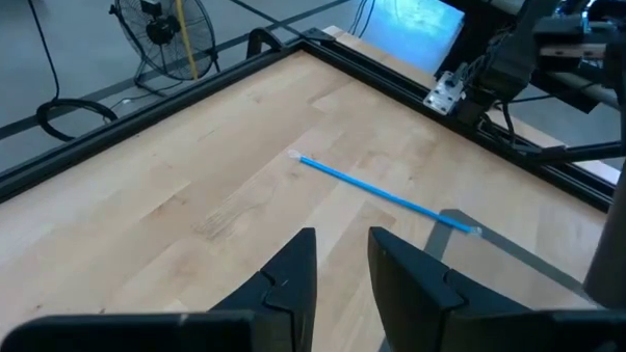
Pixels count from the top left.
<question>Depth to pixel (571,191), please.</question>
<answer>59.2 centimeters.</answer>
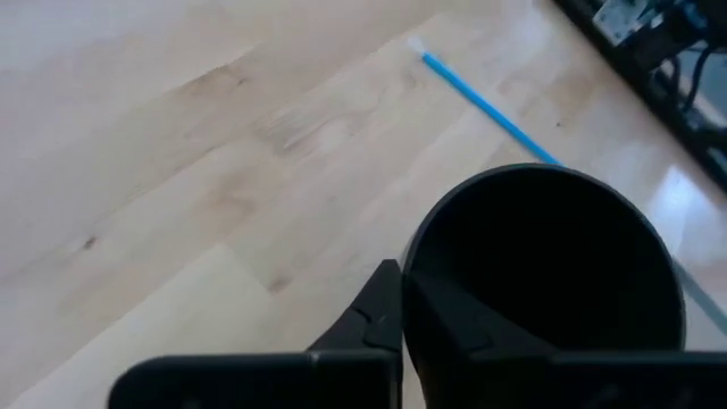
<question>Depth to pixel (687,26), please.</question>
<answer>45.0 centimeters.</answer>
